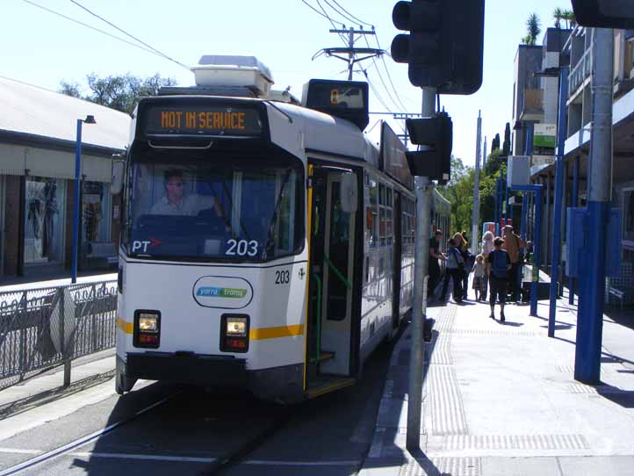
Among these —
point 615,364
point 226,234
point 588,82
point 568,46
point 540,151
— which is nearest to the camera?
point 226,234

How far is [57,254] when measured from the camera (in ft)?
94.6

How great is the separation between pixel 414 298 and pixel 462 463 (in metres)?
1.45

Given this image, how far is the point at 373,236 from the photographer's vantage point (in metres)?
10.3

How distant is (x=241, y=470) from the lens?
6.95 meters

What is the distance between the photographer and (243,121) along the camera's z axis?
7926 millimetres

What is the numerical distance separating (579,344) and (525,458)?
359 centimetres

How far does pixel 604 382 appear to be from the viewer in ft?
34.0

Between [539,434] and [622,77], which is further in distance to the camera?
[622,77]

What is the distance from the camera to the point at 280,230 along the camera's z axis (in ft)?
26.1

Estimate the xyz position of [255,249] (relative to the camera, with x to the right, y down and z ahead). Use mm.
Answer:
(-557, 108, 7828)

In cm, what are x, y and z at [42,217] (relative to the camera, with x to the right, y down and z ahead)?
(-885, -67, 2767)

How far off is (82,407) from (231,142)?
3.40 m

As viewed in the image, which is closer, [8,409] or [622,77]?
[8,409]

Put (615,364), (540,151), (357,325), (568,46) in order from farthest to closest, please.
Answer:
(568,46) > (540,151) > (615,364) > (357,325)

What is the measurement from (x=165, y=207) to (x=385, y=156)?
400 cm

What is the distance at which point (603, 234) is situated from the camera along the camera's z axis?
10195mm

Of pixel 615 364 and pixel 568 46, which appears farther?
pixel 568 46

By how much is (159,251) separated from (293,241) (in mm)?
1251

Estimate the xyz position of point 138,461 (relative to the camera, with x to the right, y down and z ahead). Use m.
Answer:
(-1.48, 1.85, 7.12)

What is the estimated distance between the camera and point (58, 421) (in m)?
8.45

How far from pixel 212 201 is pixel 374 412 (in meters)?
3.09

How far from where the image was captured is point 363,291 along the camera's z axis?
9.52m
